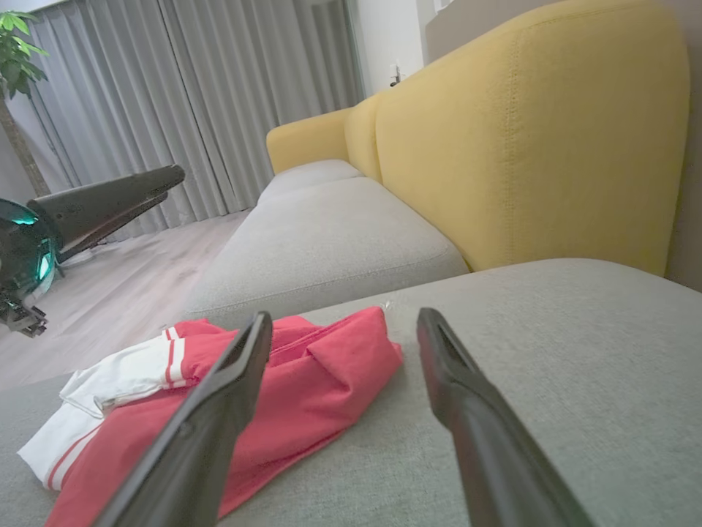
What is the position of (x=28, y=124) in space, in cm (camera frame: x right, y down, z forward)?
(-283.2, -123.2, 308.3)

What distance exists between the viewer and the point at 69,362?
4.215 feet

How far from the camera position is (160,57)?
10.477 feet

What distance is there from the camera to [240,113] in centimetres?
340.4

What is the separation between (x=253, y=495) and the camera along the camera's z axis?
20.8 cm

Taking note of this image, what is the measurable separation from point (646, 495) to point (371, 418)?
0.16 meters

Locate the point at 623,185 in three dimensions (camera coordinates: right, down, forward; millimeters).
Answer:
(407, -116, 551)

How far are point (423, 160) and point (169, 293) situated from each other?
1.45 meters

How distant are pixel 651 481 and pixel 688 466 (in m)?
0.03

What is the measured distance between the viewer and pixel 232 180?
3570mm

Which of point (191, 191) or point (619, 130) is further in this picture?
point (191, 191)

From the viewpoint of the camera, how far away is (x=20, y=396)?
0.40 m

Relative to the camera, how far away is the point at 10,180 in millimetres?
2704

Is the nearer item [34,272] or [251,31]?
[34,272]

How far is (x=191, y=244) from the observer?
106.49 inches

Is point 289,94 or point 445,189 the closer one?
point 445,189

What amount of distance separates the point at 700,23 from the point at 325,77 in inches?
128.53

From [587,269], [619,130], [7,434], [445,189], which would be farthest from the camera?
[445,189]

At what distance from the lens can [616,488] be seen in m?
0.18

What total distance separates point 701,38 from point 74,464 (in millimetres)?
882

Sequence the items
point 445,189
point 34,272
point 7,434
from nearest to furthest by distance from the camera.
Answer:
point 34,272 < point 7,434 < point 445,189

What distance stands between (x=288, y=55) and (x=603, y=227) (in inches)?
133.91

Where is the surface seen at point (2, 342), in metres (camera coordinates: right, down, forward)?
(-1.696, 0.378, 1.624)
